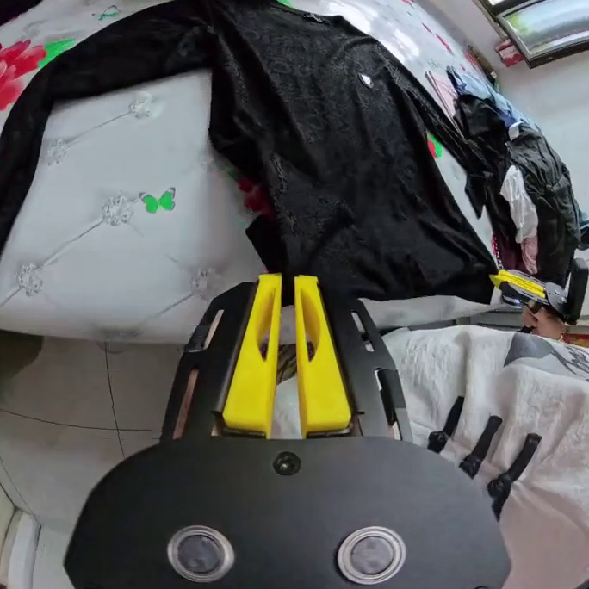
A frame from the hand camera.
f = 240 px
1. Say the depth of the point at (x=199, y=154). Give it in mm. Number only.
246
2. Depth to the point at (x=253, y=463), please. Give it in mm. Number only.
49
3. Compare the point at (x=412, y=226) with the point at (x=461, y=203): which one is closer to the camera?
point at (x=412, y=226)
